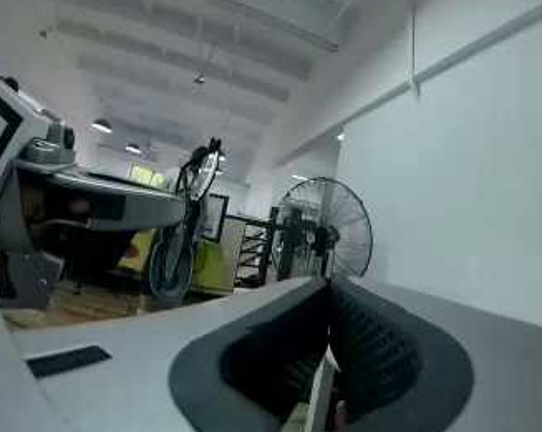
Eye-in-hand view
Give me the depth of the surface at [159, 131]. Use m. Close to 6.220 m.
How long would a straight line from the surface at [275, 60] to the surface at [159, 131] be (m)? About 3.892 m, straight-line.
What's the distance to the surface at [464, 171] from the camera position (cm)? Somewhere near 98.6 cm.
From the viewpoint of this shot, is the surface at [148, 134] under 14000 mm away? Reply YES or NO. YES
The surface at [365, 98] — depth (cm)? 195.8 cm from the camera.
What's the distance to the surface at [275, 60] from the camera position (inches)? Maybe 148.3 in.
